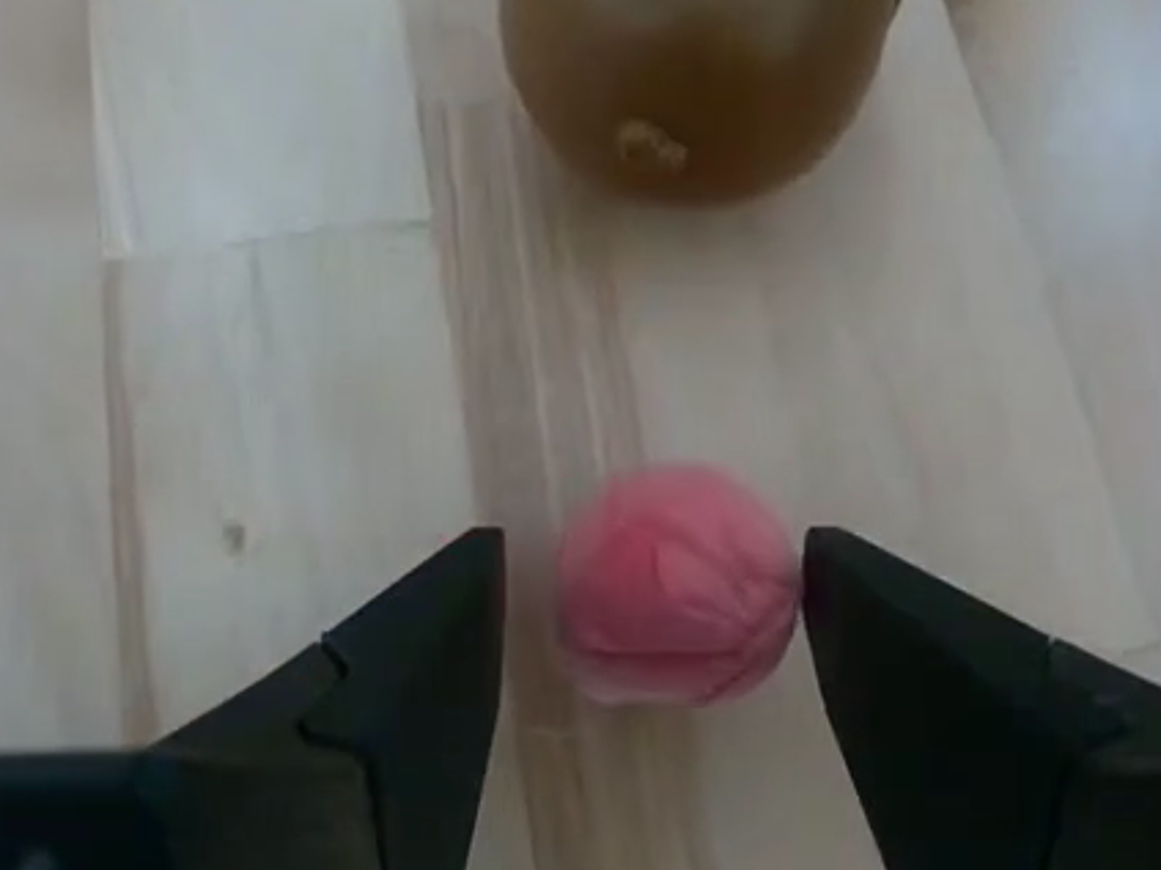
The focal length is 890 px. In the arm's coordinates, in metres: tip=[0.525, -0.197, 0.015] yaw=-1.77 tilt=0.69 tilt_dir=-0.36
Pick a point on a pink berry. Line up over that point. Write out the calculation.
Pink berry: pixel (682, 585)
Spot straight below the gripper: (662, 574)
Gap right in the picture ≈ 0.000 m
Gap up in the picture ≈ -0.003 m
Picture right, in the arm's axes = (cos(yaw), sin(yaw)) = (cos(-1.77), sin(-1.77)) = (-0.198, -0.980)
Picture up, in the arm's axes = (-sin(yaw), cos(yaw)) = (0.980, -0.198)
Move = gap right · picture right + gap up · picture up = 0.000 · (-0.198, -0.980) + (-0.003) · (0.980, -0.198) = (-0.003, 0.001) m
New position = tip + move = (0.525, -0.197) + (-0.003, 0.001) = (0.522, -0.196) m
Length of the move = √((-0.003)² + 0.001²) = 0.003 m
Lined up before the move (within 0.02 m)? 0.003 < 0.02, so yes
